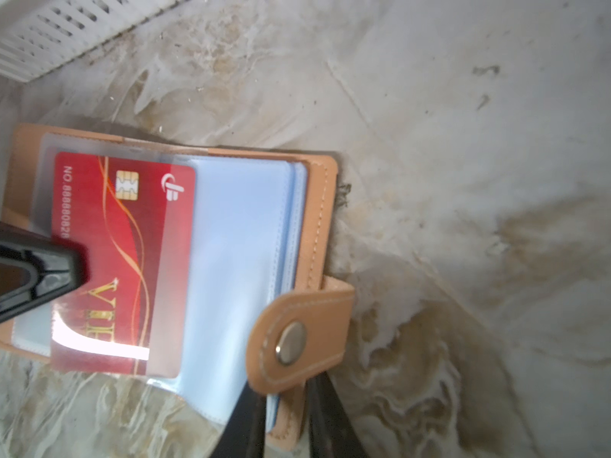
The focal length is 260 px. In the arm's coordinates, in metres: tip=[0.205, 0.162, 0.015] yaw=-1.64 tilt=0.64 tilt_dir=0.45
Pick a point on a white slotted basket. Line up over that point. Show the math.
White slotted basket: pixel (20, 37)
Going straight down, the gripper lands at: (294, 369)
Error right in the picture ≈ -0.132 m
Error up in the picture ≈ 0.138 m
Picture right, in the arm's axes = (cos(yaw), sin(yaw)) = (cos(-1.64), sin(-1.64)) = (-0.069, -0.998)
Picture up, in the arm's axes = (-sin(yaw), cos(yaw)) = (0.998, -0.069)
Move = error right × picture right + error up × picture up = -0.132 × (-0.069, -0.998) + 0.138 × (0.998, -0.069) = (0.147, 0.122) m
Target = tip + move = (0.205, 0.162) + (0.147, 0.122) = (0.352, 0.284) m
Distance to move = √(0.147² + 0.122²) = 0.191 m
Lined up to begin with (within 0.02 m)? 0.191 ≥ 0.02, so no
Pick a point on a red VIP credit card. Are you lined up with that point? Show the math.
Red VIP credit card: pixel (122, 202)
Going straight down, the gripper lands at: (294, 369)
Error right in the picture ≈ -0.071 m
Error up in the picture ≈ 0.061 m
Picture right, in the arm's axes = (cos(yaw), sin(yaw)) = (cos(-1.64), sin(-1.64)) = (-0.069, -0.998)
Picture up, in the arm's axes = (-sin(yaw), cos(yaw)) = (0.998, -0.069)
Move = error right × picture right + error up × picture up = -0.071 × (-0.069, -0.998) + 0.061 × (0.998, -0.069) = (0.066, 0.067) m
Target = tip + move = (0.205, 0.162) + (0.066, 0.067) = (0.271, 0.229) m
Distance to move = √(0.066² + 0.067²) = 0.094 m
Lined up (within 0.02 m)? 0.094 ≥ 0.02, so no
